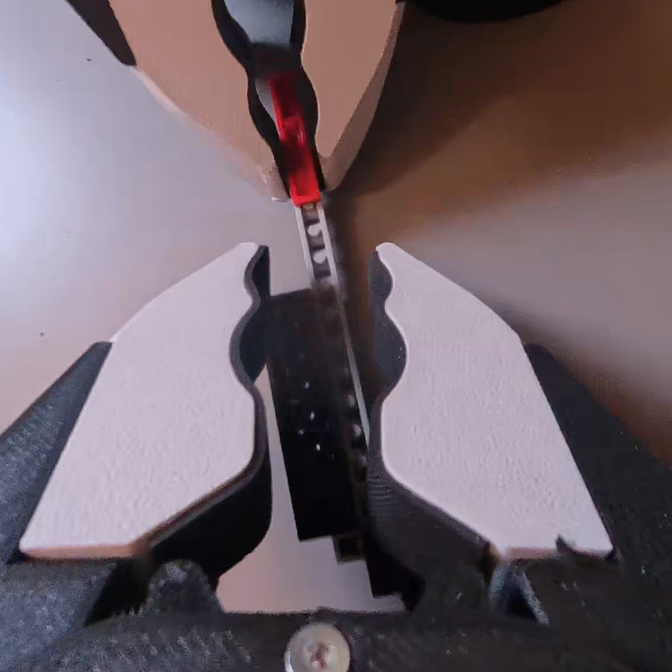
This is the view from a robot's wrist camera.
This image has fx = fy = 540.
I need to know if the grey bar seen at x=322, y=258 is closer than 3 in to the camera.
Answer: No
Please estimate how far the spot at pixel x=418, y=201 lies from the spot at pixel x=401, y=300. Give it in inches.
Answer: Around 2.8 in.
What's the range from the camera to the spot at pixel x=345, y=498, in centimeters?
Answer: Looks like 14.6 cm.
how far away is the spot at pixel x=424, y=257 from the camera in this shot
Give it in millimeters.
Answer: 165 mm, roughly.
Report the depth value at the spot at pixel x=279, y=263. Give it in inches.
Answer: 6.6 in or so.
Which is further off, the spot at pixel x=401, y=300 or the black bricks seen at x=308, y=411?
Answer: The more distant is the black bricks seen at x=308, y=411.
